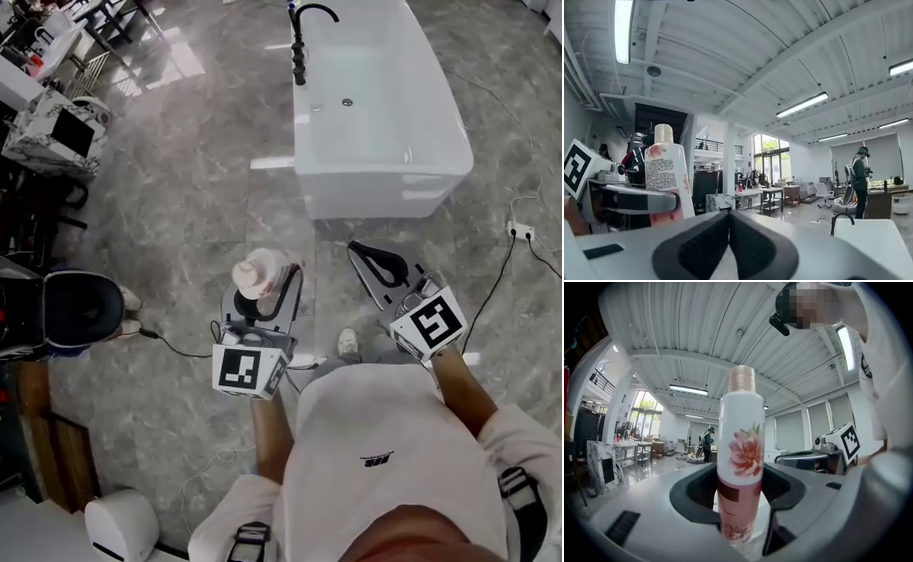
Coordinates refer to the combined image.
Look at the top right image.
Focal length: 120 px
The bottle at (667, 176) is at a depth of 6 in.
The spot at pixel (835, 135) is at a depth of 171 in.
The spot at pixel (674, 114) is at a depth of 120 in.
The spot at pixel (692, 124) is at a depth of 117 in.
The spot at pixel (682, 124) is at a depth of 131 in.
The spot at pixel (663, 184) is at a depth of 6 in.
